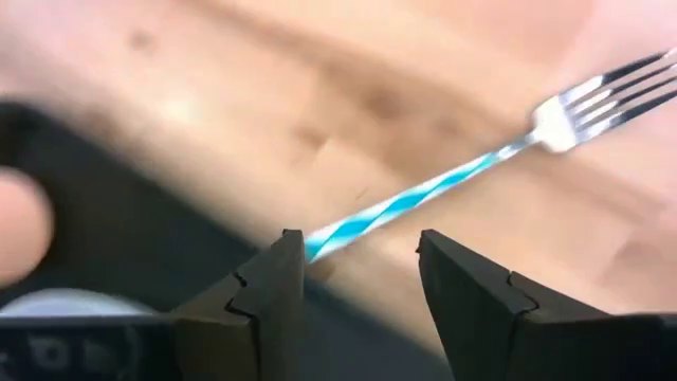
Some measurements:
Which side of the fork at pixel (584,111), right or left from the camera's view, can a gripper come in from sideways with no risk of bumping the teal-patterned utensil handle at pixel (340,233)?

right

With x set to the fork at pixel (584,111)'s center column, would img[:, :x] contain the teal-patterned utensil handle at pixel (340,233)'s center?

yes

